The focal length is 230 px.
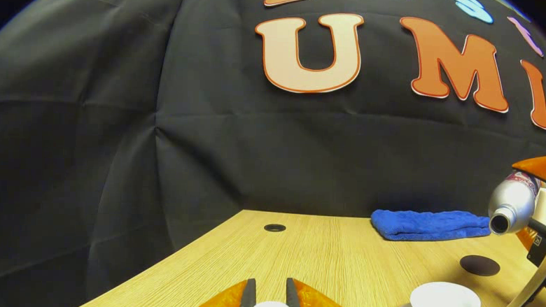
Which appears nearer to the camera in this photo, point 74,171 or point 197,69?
point 74,171

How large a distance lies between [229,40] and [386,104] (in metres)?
0.537

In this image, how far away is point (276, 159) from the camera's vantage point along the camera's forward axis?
0.662 metres

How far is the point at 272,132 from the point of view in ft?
2.151

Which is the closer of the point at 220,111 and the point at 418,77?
the point at 418,77

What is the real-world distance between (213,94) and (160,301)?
2.073 ft

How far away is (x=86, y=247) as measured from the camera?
13.31 inches

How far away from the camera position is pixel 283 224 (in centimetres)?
58.5

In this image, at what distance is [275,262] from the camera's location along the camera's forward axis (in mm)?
353

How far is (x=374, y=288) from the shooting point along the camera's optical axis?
251 mm

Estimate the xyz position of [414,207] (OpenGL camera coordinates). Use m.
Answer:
(0.428, -0.164, -0.561)

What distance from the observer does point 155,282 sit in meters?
0.236

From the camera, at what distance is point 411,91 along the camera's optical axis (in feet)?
1.724

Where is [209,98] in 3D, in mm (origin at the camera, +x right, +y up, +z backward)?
(-192, 198, -661)

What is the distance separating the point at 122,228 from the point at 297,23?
84.6 cm

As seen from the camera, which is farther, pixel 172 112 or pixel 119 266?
pixel 172 112

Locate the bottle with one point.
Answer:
(507, 203)

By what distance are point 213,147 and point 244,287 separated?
0.587 meters
